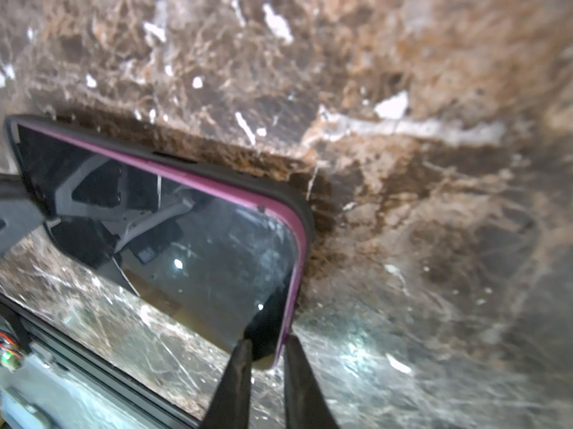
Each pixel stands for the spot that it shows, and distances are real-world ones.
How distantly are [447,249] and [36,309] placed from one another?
0.348 meters

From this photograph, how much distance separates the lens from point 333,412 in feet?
0.398

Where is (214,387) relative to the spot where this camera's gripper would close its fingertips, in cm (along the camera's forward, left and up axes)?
(6.2, 4.0, -5.7)

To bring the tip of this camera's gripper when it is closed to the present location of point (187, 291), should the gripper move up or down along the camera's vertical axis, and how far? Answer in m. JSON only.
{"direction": "up", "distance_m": 0.019}

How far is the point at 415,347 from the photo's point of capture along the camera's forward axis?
8.9 cm

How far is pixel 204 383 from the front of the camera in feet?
0.518

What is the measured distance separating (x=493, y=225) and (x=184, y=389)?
8.13 inches

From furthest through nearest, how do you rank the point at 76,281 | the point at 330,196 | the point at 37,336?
the point at 37,336, the point at 76,281, the point at 330,196

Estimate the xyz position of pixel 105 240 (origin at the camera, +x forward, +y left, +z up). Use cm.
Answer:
(11.0, 8.8, -1.2)

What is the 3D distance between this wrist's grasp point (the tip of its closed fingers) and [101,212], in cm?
9.0

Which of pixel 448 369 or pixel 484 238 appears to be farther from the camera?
pixel 448 369

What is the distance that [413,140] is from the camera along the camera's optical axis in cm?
6.4

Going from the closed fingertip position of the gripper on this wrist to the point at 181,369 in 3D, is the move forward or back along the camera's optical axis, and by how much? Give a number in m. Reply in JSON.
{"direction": "forward", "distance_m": 0.068}

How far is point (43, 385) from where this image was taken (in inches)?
13.42

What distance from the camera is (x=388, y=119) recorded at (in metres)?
0.063

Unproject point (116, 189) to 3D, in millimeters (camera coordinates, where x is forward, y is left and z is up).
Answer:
(90, 68, 9)

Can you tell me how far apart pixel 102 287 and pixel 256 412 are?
127 millimetres

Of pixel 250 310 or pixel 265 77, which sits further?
pixel 250 310

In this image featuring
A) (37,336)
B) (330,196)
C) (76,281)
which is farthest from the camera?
(37,336)

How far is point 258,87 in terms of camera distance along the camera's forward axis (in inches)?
2.76

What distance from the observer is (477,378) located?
86 mm

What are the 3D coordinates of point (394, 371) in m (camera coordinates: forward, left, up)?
(0.097, -0.041, -0.057)

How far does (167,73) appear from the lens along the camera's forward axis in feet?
0.253

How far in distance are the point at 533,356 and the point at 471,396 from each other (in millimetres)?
26

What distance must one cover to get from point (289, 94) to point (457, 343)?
0.298ft

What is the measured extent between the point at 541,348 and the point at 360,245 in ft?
0.183

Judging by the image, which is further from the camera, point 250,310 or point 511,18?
point 250,310
